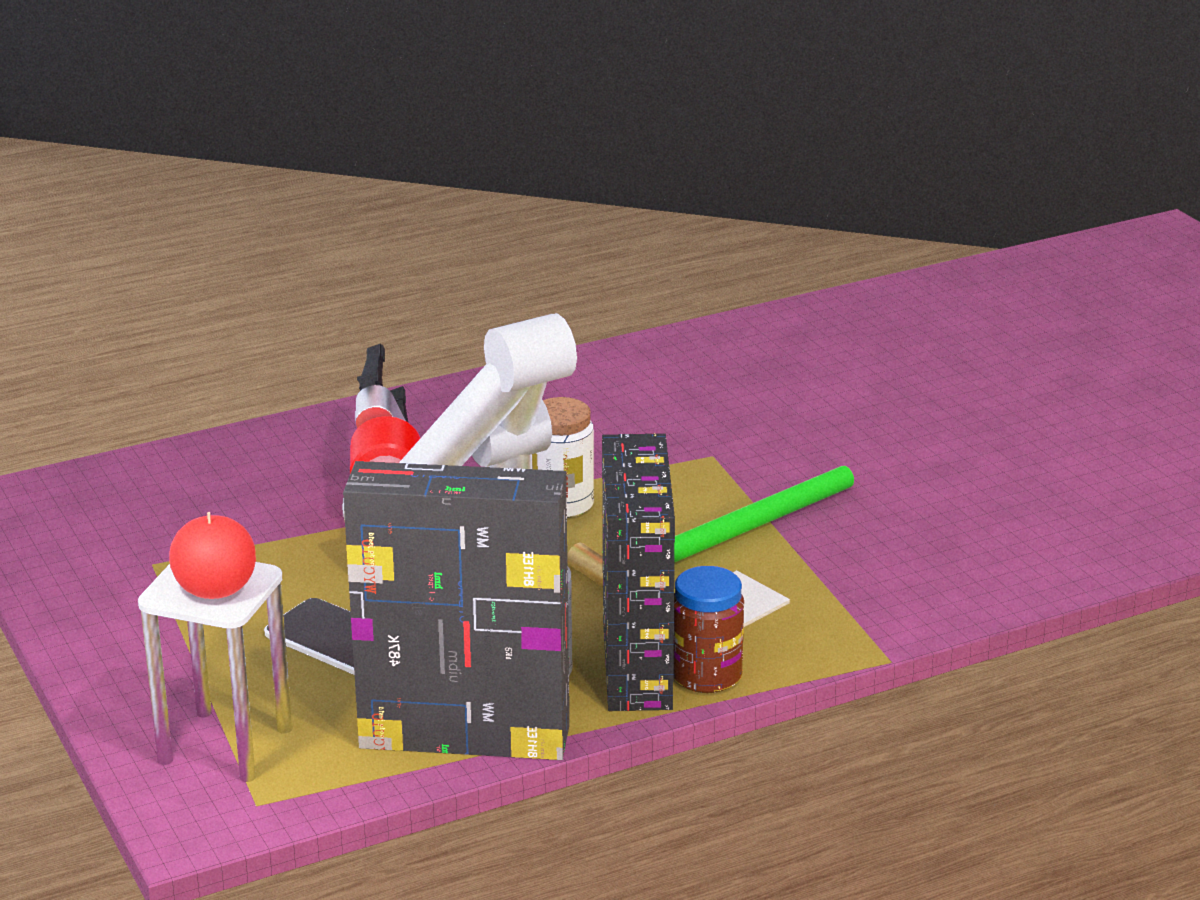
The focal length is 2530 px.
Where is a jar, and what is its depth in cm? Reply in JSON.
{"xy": [708, 629], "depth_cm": 235.4}
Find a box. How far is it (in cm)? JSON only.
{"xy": [638, 571], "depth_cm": 229.7}
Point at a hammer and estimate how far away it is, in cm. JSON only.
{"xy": [731, 521], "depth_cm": 263.0}
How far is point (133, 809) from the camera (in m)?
2.244
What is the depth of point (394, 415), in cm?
266.0
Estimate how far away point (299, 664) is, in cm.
244.3
